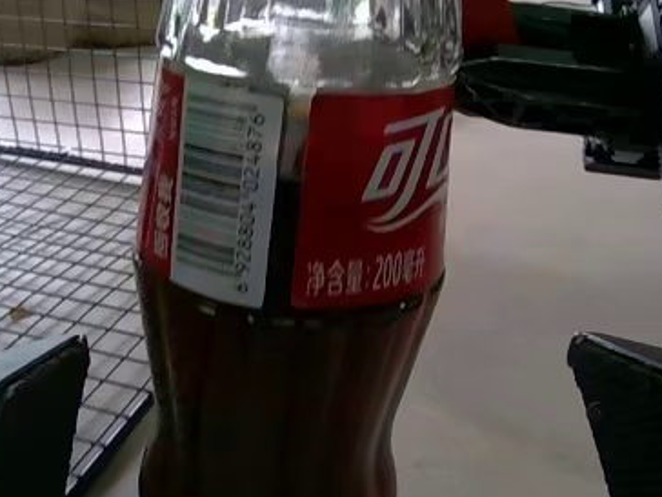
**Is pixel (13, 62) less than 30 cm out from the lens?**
No

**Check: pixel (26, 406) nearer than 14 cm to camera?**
Yes

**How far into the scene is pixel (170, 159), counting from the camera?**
Roughly 11.3 cm

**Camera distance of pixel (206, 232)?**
Roughly 11.2 cm

